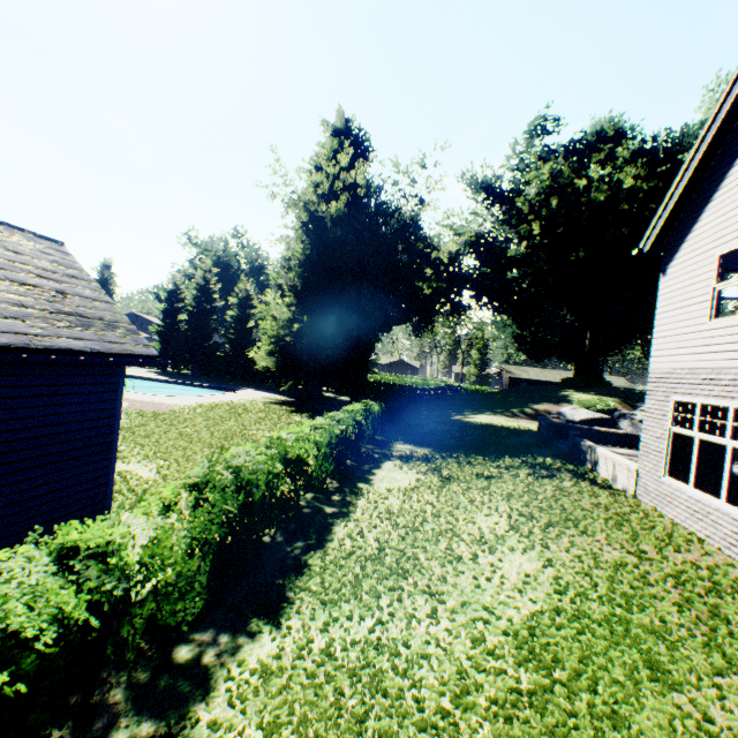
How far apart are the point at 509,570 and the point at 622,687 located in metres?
2.43

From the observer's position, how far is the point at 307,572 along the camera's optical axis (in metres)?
6.09

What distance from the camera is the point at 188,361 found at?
4391 cm

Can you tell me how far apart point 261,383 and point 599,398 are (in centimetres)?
3570

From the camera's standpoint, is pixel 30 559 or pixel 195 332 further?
pixel 195 332

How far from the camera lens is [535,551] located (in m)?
6.70

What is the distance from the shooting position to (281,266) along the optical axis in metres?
43.3

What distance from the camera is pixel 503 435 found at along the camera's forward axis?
2097cm

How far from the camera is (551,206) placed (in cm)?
3709

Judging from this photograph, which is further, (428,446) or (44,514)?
(428,446)

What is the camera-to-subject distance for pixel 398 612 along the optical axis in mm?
5176

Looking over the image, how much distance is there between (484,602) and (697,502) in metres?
5.76

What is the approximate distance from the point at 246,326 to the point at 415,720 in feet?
146

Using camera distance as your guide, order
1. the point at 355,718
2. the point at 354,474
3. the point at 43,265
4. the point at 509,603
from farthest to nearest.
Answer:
the point at 354,474, the point at 43,265, the point at 509,603, the point at 355,718

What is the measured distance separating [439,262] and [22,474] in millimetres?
48575

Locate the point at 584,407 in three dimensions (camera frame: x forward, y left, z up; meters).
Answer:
(30.27, -17.64, -3.17)

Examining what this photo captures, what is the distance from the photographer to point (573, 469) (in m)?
12.4

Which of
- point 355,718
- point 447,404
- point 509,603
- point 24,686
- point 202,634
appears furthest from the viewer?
point 447,404

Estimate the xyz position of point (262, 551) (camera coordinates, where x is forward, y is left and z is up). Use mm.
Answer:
(6816, 1970, -3376)

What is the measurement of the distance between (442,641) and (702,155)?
1116 cm

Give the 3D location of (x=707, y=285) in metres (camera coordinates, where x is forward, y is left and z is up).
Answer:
(8.21, -7.53, 1.86)

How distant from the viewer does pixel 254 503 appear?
241 inches

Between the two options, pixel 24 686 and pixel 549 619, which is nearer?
pixel 24 686
